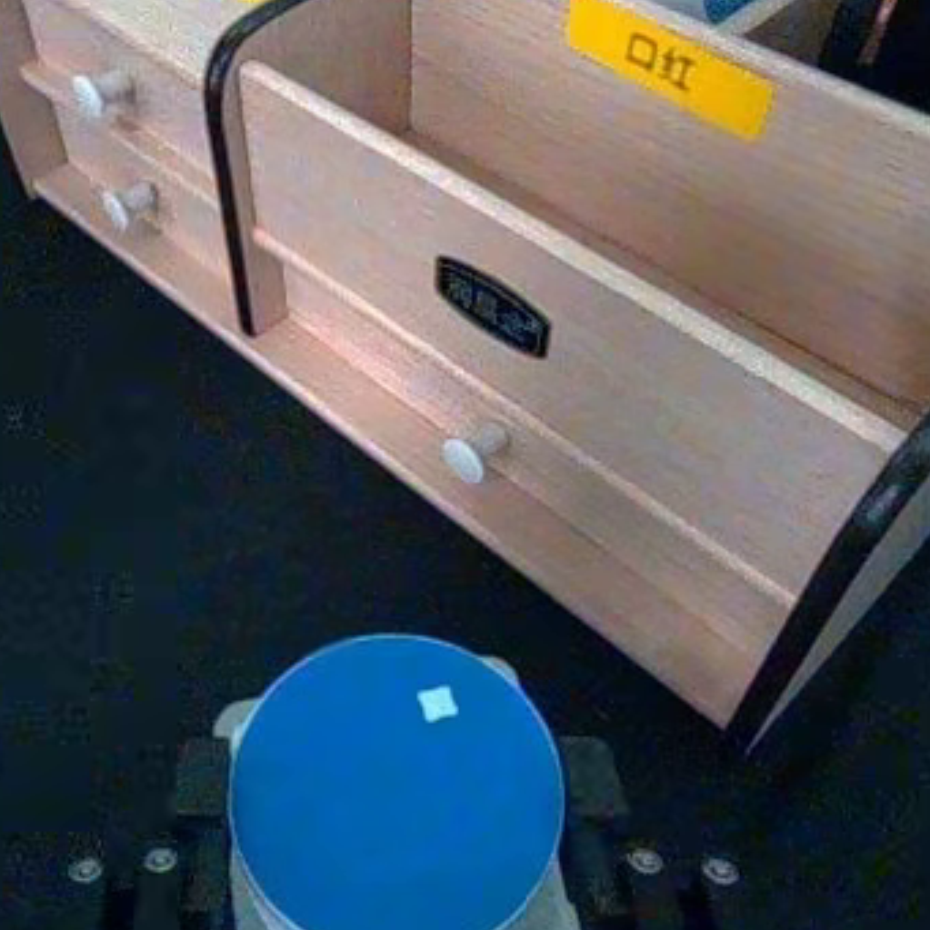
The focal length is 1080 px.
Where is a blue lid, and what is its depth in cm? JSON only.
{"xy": [396, 781], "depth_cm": 14.8}
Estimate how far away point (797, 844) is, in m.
0.216
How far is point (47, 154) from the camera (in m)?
0.348
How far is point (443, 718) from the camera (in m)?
0.152
